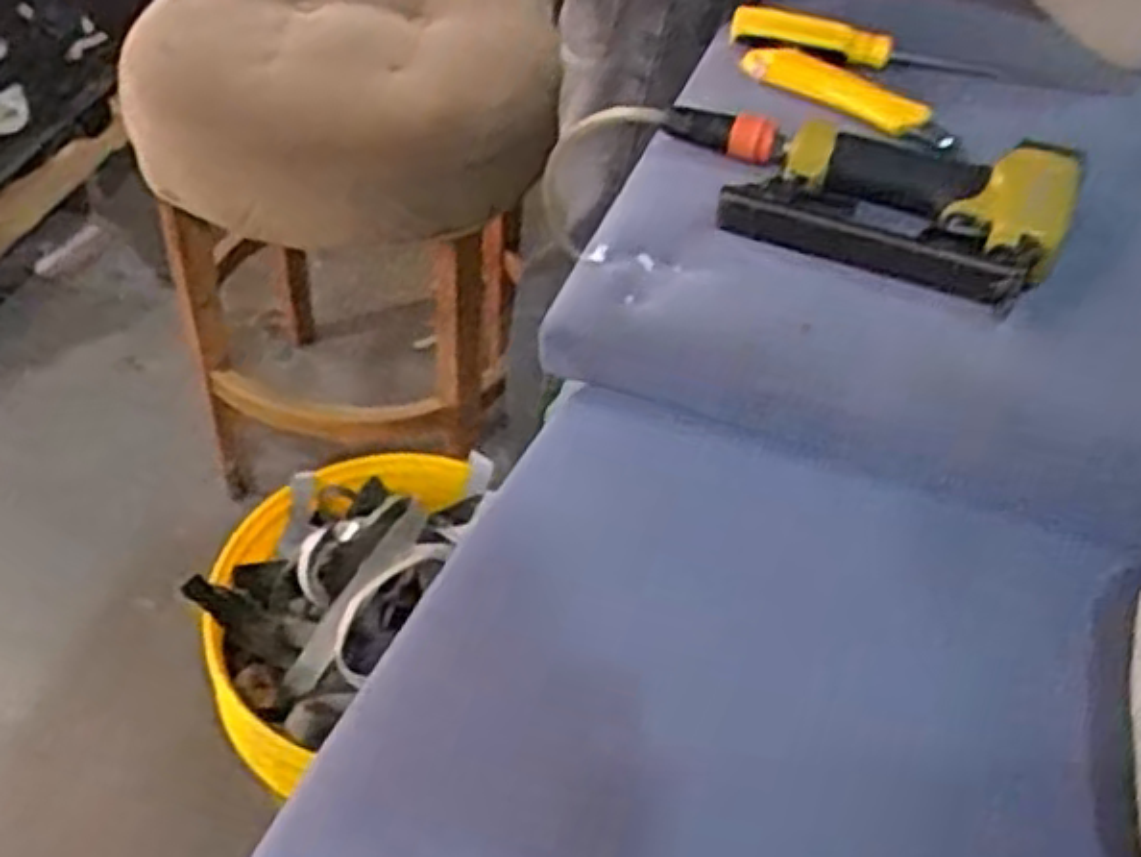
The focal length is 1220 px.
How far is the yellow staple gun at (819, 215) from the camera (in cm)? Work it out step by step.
Edge pixels: (722, 188), (1043, 280)
Real span parallel to the image plane ≈ 19.8 cm
Apparent span = √((1043 − 722)² + (280 − 188)²) = 334 px
Depth = focal length × real span / apparent span = 1220 × 19.8 / 334 = 72.3 cm
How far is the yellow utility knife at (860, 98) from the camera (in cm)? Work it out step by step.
Edge pixels: (744, 52), (956, 141)
Real span parallel to the image plane ≈ 15.2 cm
Apparent span = √((956 − 744)² + (141 − 52)²) = 230 px
Depth = focal length × real span / apparent span = 1220 × 15.2 / 230 = 80.6 cm
